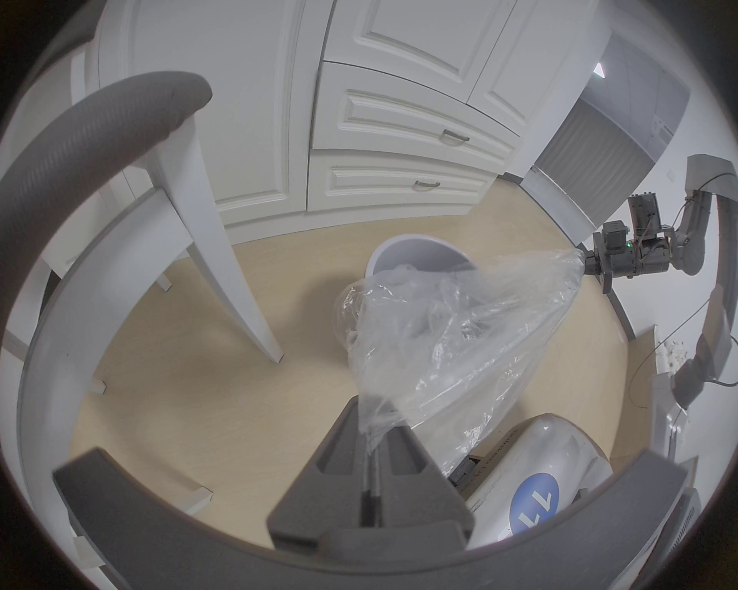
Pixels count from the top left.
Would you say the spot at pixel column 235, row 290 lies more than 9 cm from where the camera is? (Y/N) Y
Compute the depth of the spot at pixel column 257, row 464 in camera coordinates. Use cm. about 27.3 cm
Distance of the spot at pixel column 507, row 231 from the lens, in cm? about 97.2 cm
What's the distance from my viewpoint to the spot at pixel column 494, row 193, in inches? about 49.0 in
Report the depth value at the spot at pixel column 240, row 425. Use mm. about 302 mm
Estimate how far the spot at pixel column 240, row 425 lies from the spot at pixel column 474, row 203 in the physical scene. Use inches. about 45.1 in
